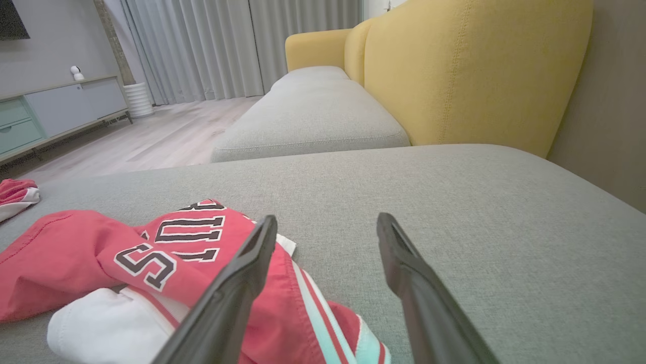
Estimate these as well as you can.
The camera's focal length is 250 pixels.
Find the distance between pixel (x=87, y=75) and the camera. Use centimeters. 248.8
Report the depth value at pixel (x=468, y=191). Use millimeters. 306
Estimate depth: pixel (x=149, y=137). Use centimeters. 214.3
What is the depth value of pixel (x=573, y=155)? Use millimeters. 551
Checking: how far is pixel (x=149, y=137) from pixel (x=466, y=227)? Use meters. 2.587
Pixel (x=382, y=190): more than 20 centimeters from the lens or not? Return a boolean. true
